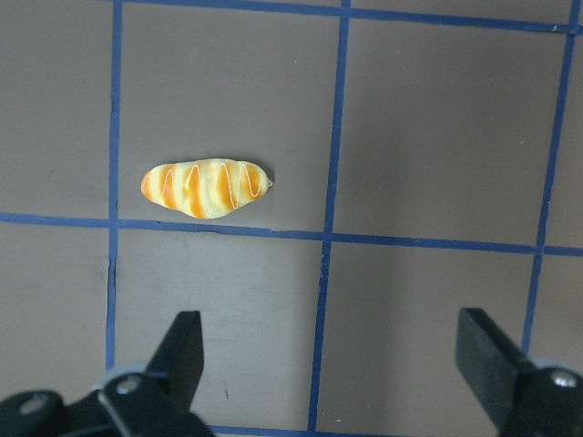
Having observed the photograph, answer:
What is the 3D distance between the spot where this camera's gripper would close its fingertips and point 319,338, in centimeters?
34.7

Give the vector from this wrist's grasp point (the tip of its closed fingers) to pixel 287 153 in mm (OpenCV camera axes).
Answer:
(-24, -108, 305)

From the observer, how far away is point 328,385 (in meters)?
0.50

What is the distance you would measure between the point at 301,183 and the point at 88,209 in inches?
9.35

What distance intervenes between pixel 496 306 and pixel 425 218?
13.3 centimetres

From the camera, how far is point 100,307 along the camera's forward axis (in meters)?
0.48

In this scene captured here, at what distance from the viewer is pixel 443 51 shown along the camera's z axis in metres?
0.45

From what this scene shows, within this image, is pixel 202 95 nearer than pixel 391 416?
Yes

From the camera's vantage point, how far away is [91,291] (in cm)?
48.3

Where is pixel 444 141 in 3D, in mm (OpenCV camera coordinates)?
(158, -82, 463)

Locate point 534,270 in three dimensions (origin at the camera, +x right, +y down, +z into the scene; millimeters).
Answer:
(266, 61, 482)

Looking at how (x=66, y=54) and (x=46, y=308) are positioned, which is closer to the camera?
(x=66, y=54)

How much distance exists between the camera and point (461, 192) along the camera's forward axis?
470 millimetres

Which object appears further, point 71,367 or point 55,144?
point 71,367

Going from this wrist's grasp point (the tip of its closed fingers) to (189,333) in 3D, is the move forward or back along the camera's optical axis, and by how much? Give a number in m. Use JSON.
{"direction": "back", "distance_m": 0.032}

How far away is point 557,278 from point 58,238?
56.4 cm

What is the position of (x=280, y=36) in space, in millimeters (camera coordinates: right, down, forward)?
(-20, -190, 448)

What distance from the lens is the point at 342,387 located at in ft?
1.64

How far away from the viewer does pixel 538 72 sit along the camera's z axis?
45.4cm

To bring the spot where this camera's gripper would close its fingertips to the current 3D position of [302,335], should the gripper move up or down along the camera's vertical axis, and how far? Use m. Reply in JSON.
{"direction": "down", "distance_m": 0.098}

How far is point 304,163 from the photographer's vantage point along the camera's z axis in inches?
18.32

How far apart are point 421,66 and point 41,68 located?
0.40 meters

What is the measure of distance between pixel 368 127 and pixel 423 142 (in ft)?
0.20

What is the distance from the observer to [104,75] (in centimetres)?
45.3

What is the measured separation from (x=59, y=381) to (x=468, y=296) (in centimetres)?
48.5
